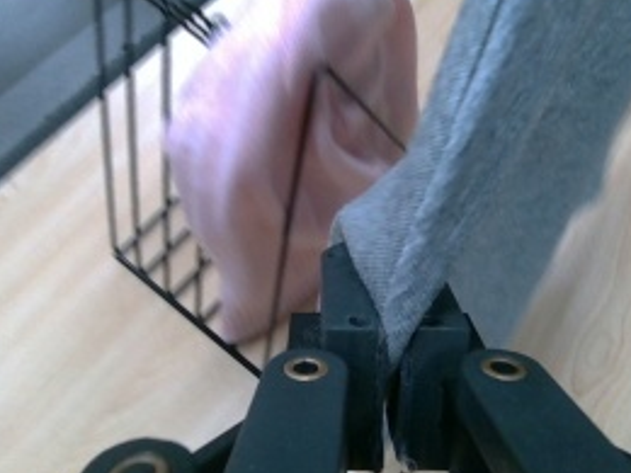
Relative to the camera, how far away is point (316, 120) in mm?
229

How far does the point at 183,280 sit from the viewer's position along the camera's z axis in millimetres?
374

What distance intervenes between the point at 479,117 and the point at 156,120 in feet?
1.42

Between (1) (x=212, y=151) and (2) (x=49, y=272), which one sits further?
(2) (x=49, y=272)

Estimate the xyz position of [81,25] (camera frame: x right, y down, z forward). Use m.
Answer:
(-0.695, -0.626, 1.572)

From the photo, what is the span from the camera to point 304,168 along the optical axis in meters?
0.24

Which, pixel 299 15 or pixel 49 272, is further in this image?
pixel 49 272

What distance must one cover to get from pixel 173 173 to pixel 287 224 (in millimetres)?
59

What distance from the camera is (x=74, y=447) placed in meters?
0.32

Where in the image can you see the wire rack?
(154, 146)

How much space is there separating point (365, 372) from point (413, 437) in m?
0.01

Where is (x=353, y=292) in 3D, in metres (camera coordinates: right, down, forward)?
(0.007, 0.010, 0.095)

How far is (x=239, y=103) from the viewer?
0.704ft

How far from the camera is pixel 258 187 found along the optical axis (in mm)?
232

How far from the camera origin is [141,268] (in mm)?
386

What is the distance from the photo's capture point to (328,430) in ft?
0.20

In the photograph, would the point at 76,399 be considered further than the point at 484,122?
Yes

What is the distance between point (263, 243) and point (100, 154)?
266 mm
